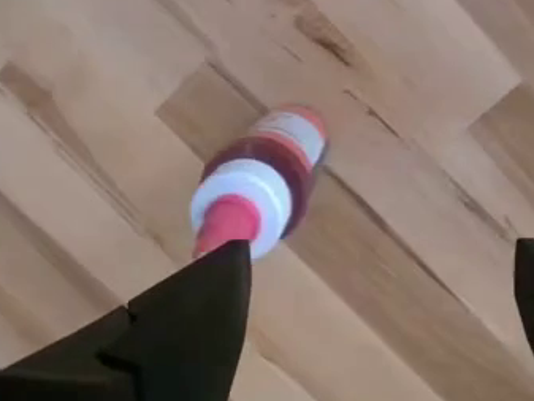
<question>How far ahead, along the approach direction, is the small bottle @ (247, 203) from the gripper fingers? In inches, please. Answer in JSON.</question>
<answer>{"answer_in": 1.3}</answer>
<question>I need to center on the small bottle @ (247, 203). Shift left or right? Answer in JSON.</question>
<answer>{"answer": "left"}</answer>
